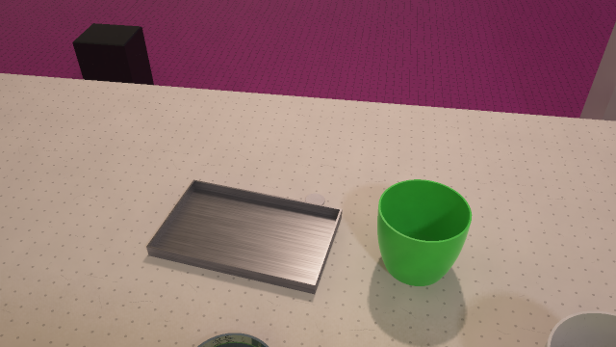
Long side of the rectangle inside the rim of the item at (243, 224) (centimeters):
17
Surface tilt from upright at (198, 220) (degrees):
90
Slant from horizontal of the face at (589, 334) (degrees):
88
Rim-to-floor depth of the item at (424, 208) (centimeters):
6
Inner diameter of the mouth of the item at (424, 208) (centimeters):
8
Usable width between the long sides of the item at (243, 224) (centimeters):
11
